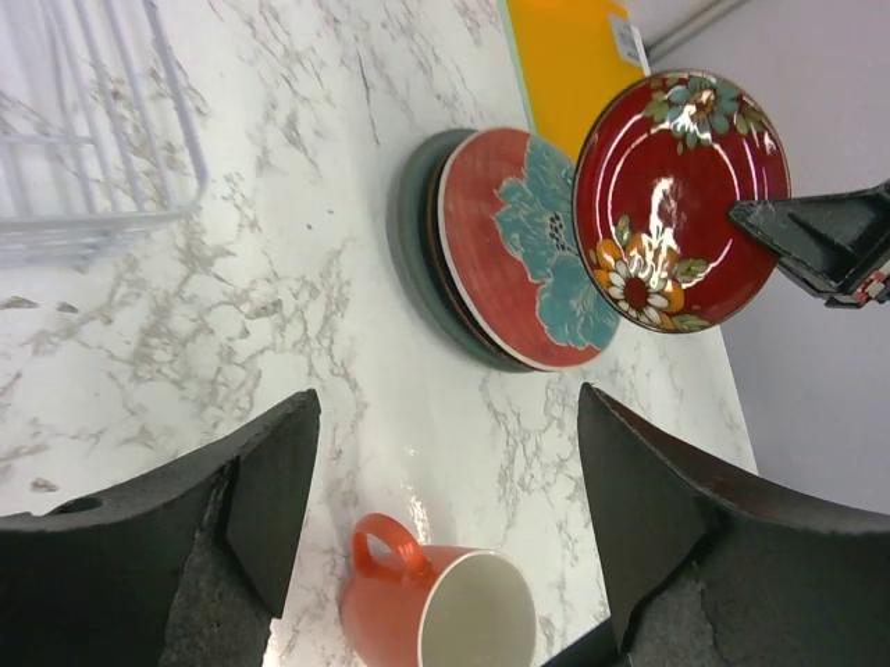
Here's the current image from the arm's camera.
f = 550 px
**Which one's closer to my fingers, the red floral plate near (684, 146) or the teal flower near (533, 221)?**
The red floral plate.

